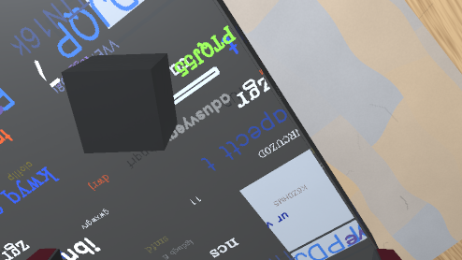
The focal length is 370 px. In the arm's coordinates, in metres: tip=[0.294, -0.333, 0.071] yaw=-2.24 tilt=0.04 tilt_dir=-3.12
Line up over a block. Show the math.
Block: at (122, 102)
Going straight down, the gripper lands at: (229, 143)
Offset right in the image ≈ -0.033 m
Offset up in the image ≈ 0.026 m
Image right, in the arm's axes = (cos(yaw), sin(yaw)) = (cos(-2.24), sin(-2.24)) = (-0.620, -0.784)
Image up, in the arm's axes = (-sin(yaw), cos(yaw)) = (0.784, -0.620)
Move = offset right * image right + offset up * image up = -0.033 * (-0.620, -0.784) + 0.026 * (0.784, -0.620) = (0.041, 0.010) m
New position = tip + move = (0.294, -0.333) + (0.041, 0.010) = (0.335, -0.323) m
Distance to move = sqrt(0.041^2 + 0.010^2) = 0.042 m
Already lined up (within 0.02 m)? 0.042 >= 0.02, so no
